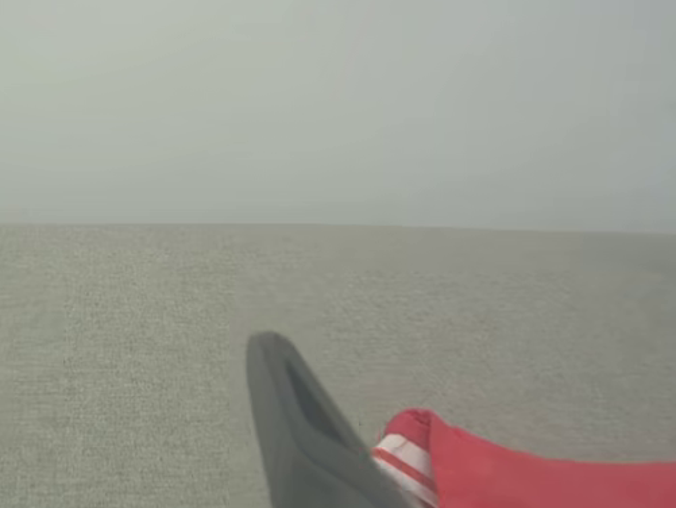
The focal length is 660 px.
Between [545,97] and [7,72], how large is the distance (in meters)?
0.498

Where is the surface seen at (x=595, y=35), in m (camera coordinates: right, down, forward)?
(0.224, -0.196, 0.697)

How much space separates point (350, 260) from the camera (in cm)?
45.2

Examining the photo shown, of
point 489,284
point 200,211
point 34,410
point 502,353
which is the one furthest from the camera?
point 200,211

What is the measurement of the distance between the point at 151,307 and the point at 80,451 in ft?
0.388

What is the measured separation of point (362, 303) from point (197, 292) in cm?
9.4

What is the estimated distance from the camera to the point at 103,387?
28.5cm

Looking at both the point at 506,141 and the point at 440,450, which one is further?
the point at 506,141

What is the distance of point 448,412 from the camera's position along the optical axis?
12.63 inches

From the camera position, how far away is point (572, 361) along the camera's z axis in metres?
0.381

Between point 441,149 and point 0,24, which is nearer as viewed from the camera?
point 0,24

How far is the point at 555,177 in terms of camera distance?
755mm

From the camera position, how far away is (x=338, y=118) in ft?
2.131

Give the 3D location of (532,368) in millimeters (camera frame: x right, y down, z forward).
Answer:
(94, 58, 369)

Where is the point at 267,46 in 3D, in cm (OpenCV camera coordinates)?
(-6.2, -18.1, 59.9)

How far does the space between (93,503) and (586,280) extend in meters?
0.355

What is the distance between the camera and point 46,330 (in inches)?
12.48

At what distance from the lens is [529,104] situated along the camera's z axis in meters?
0.708

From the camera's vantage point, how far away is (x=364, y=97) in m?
0.650

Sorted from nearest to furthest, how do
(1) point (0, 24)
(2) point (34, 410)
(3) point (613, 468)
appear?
(2) point (34, 410), (3) point (613, 468), (1) point (0, 24)

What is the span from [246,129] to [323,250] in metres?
0.210

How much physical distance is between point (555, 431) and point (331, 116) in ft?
1.298

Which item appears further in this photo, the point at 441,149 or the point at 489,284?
the point at 441,149
